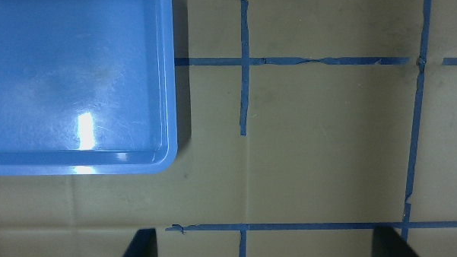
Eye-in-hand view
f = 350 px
- Forward gap along the gripper's pointing direction between gripper tips and the blue tray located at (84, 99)? Tell me briefly.
- 32.0cm along the approach axis.
- The blue tray sits on which side of the fingers, left or right? Tell me briefly.
- Left, judging by the image.
